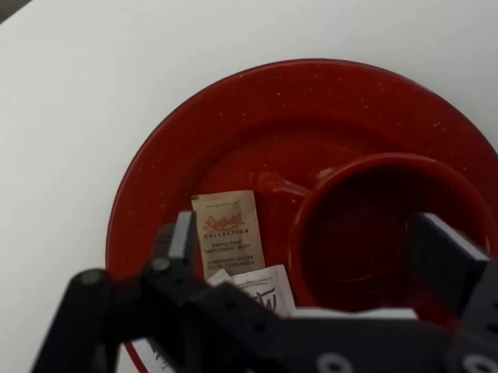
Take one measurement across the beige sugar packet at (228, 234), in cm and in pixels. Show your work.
True size: about 5.7 cm
Edge pixels: (221, 192), (235, 274)
Apparent size = sqrt((235 - 221)^2 + (274 - 192)^2) = 83 px
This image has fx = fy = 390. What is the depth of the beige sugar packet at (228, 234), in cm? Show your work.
Distance from the camera = focal length * true size / apparent size = 390 * 5.7 / 83 = 26.8 cm
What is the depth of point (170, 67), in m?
0.267
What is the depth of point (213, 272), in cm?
26.8
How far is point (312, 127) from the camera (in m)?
0.248
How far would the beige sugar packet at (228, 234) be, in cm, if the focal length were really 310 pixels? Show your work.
Distance from the camera = focal length * true size / apparent size = 310 * 5.7 / 83 = 21.3 cm
